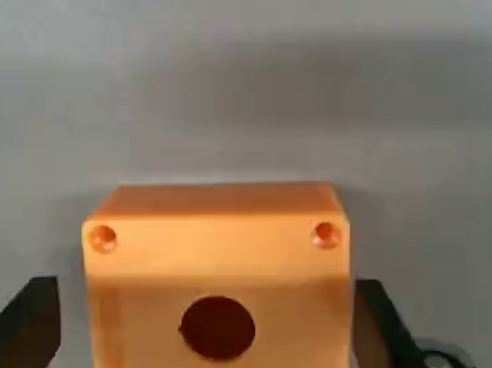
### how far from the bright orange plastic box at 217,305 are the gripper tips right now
6 millimetres

